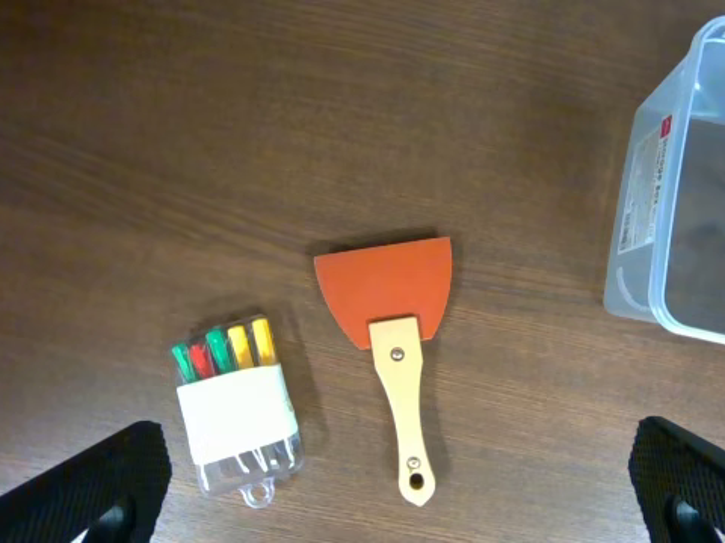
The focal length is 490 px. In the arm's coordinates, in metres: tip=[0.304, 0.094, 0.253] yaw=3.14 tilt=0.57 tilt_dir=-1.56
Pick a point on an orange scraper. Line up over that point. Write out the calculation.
Orange scraper: pixel (387, 281)
Spot straight below the gripper: (405, 360)
Offset right in the picture ≈ -0.013 m
Offset up in the picture ≈ 0.055 m
Picture right, in the arm's axes = (cos(yaw), sin(yaw)) = (cos(3.14), sin(3.14)) = (-1.000, 0.002)
Picture up, in the arm's axes = (-sin(yaw), cos(yaw)) = (-0.002, -1.000)
Move = offset right × picture right + offset up × picture up = -0.013 × (-1.000, 0.002) + 0.055 × (-0.002, -1.000) = (0.013, -0.055) m
New position = tip + move = (0.304, 0.094) + (0.013, -0.055) = (0.317, 0.039) m
Length of the move = √(0.013² + (-0.055)²) = 0.057 m
Lined up already (within 0.02 m)? 0.057 ≥ 0.02, so no
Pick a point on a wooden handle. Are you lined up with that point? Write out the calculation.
Wooden handle: pixel (396, 341)
Spot straight below the gripper: (405, 360)
Offset right in the picture ≈ -0.006 m
Offset up in the picture ≈ 0.013 m
Picture right, in the arm's axes = (cos(yaw), sin(yaw)) = (cos(3.14), sin(3.14)) = (-1.000, 0.002)
Picture up, in the arm's axes = (-sin(yaw), cos(yaw)) = (-0.002, -1.000)
Move = offset right × picture right + offset up × picture up = -0.006 × (-1.000, 0.002) + 0.013 × (-0.002, -1.000) = (0.006, -0.013) m
New position = tip + move = (0.304, 0.094) + (0.006, -0.013) = (0.310, 0.081) m
Length of the move = √(0.006² + (-0.013)²) = 0.014 m
Lined up (within 0.02 m)? 0.014 < 0.02, so yes
